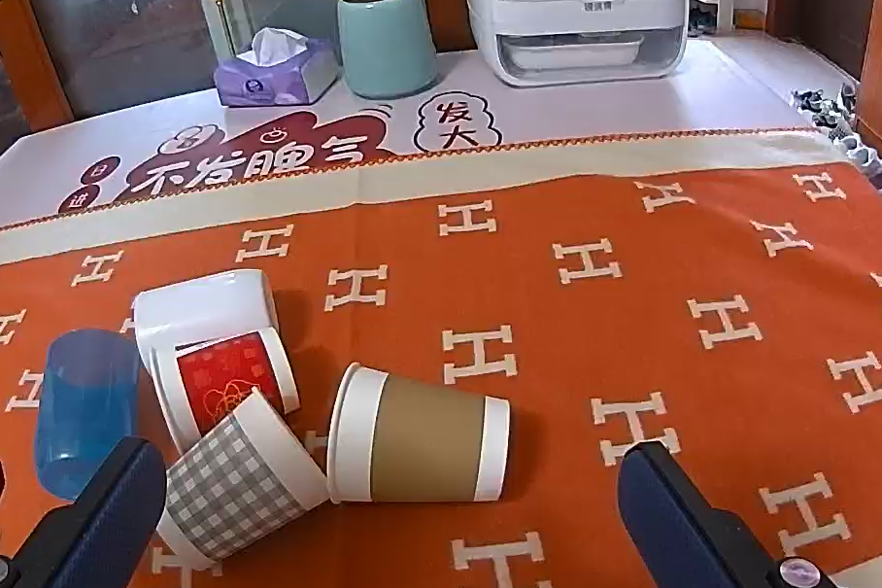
If the camera's view of one object were obstructed by the other after lining them up, which would be getting obstructed, the teal canister near (383,23) or the brown-sleeved white paper cup near (404,439)?

The teal canister

Measuring x from the photo's centre, increasing to the left, is the tissue box near (248,85)'s horizontal error negative or positive?

Positive

